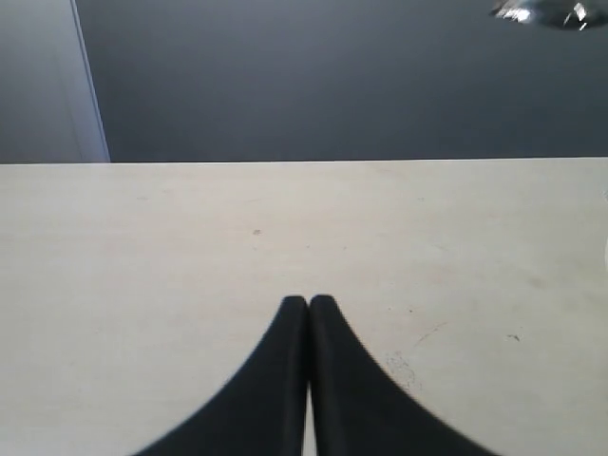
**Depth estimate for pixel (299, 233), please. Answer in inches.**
20.7 inches

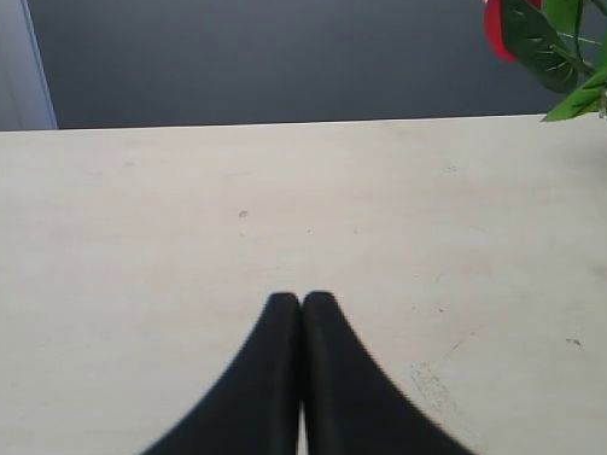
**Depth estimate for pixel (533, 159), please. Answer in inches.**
24.2 inches

